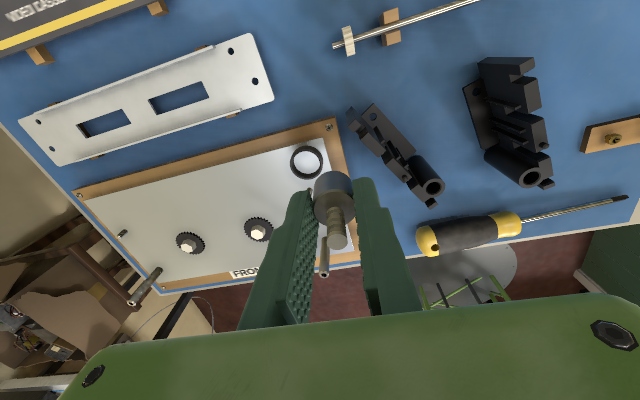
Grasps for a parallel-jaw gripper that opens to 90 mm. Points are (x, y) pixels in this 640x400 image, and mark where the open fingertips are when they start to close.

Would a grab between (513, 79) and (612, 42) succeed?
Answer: No

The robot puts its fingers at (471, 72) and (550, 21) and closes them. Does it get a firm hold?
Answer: No

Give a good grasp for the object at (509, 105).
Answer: [[479, 150], [555, 120]]

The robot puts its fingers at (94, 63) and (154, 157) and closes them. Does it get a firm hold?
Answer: Yes

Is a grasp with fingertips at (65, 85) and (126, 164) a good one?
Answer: No

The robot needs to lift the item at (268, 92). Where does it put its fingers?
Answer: [[115, 67], [165, 145]]

